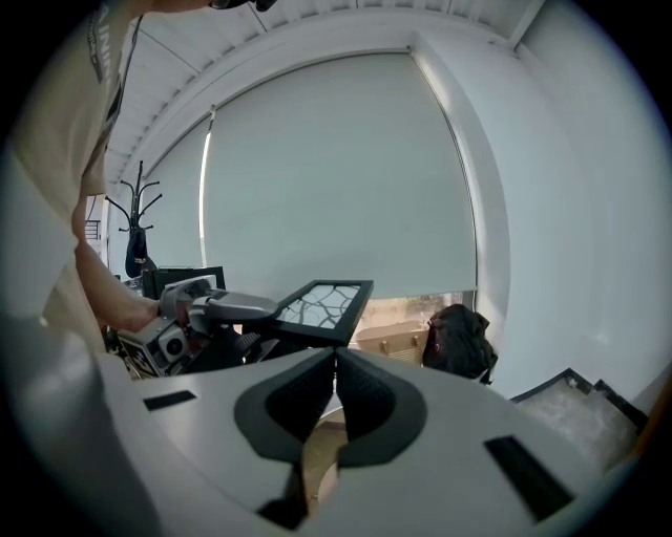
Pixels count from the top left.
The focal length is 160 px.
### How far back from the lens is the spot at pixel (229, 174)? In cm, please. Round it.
85

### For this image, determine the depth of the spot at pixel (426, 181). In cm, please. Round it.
65

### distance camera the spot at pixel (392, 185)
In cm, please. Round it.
68

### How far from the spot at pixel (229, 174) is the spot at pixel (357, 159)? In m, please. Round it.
0.83

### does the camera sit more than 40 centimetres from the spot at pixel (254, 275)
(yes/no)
Yes

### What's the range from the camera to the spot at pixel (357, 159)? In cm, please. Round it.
70

